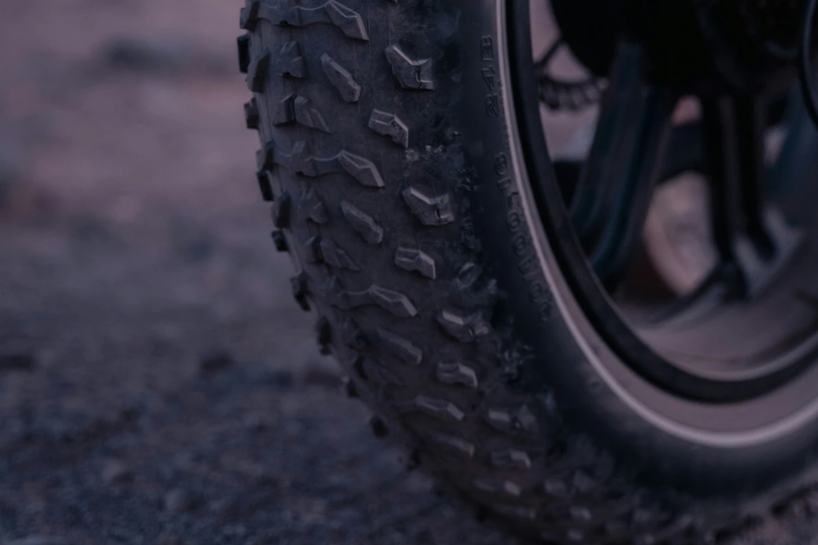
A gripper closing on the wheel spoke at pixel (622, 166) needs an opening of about 33 mm.
